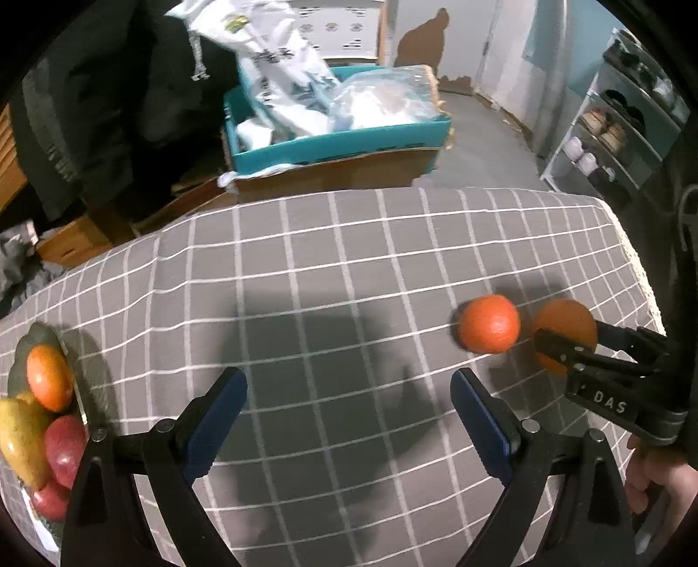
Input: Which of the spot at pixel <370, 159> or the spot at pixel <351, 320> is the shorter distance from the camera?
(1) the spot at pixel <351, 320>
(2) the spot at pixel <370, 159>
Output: 1
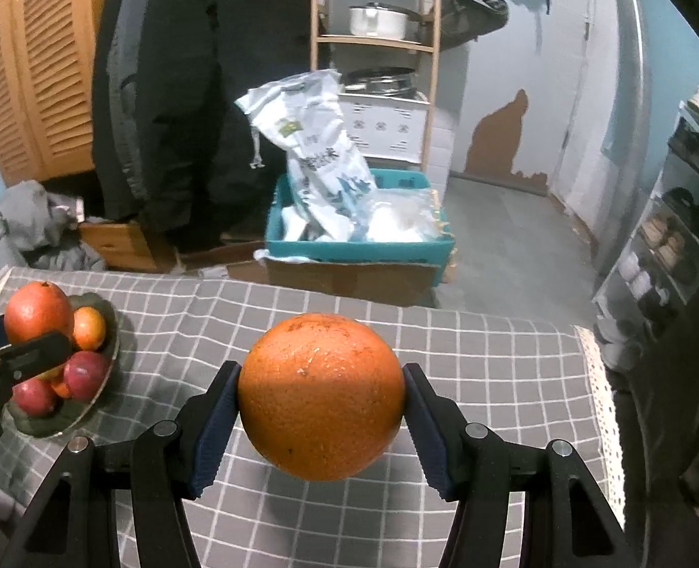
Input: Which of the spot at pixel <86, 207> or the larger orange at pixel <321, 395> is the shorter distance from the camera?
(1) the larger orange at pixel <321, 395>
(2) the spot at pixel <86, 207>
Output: 1
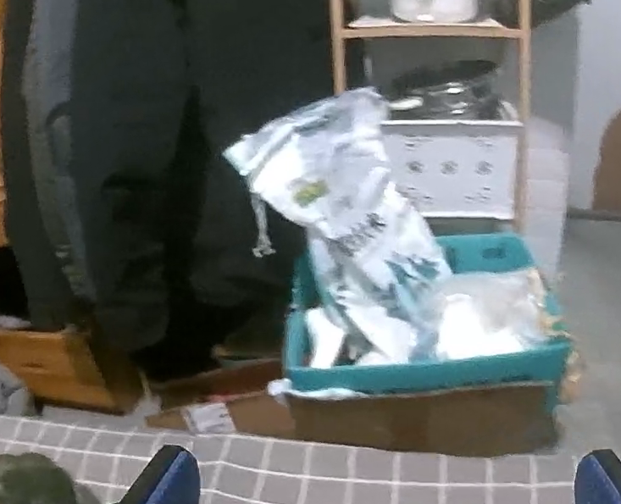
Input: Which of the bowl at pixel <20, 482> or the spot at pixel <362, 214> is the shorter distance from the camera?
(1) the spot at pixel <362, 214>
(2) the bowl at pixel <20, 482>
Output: 2
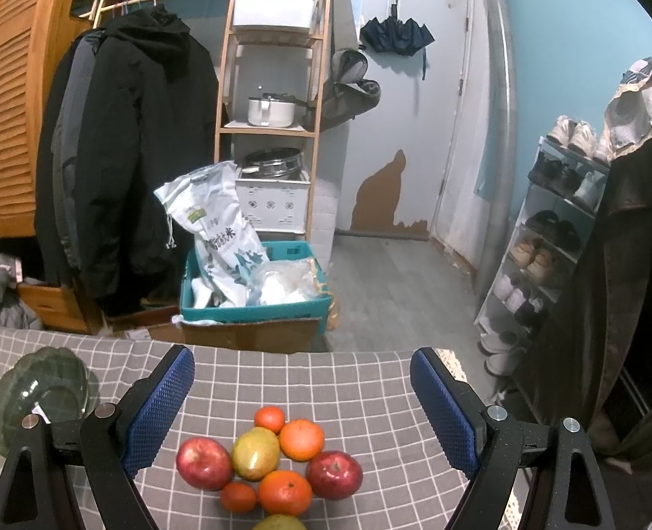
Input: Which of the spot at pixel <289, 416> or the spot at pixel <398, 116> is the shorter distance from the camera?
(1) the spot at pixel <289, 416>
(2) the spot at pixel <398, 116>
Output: 1
